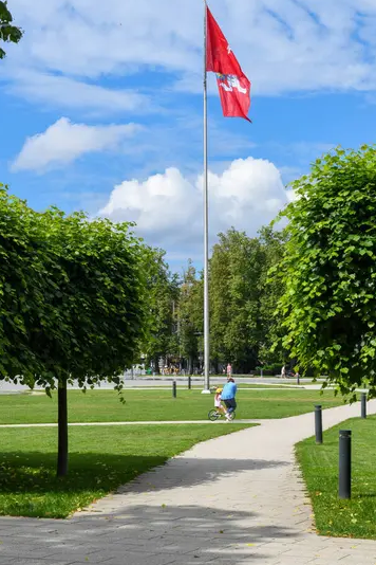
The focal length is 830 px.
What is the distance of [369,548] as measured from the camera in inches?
334

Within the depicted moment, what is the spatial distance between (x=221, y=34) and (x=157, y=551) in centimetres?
3580

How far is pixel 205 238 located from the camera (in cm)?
4456

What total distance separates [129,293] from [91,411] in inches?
768

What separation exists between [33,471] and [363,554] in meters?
7.94

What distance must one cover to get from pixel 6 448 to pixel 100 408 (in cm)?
1525

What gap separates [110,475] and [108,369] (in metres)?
1.94

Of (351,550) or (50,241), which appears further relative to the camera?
(50,241)

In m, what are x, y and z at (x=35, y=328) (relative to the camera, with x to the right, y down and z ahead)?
(-2.28, 0.69, 12.37)

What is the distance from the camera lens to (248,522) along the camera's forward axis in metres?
10.1

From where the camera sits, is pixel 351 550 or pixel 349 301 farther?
pixel 349 301

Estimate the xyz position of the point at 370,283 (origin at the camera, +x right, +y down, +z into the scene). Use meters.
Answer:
(2.19, 0.01, 9.89)

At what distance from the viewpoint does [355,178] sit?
10326 mm

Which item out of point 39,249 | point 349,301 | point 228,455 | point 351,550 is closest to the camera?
point 351,550

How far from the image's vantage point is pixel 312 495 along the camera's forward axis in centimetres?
1217

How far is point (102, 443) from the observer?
20019 millimetres

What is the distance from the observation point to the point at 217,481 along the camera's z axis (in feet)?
45.1

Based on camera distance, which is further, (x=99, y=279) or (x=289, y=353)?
(x=99, y=279)

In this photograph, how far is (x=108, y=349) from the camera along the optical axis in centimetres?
1367

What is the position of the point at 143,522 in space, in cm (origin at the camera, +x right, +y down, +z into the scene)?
(-54, 290, 1006)

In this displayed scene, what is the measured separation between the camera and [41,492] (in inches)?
484

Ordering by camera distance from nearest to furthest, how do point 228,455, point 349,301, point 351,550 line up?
point 351,550 → point 349,301 → point 228,455

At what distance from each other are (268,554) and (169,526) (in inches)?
75.2
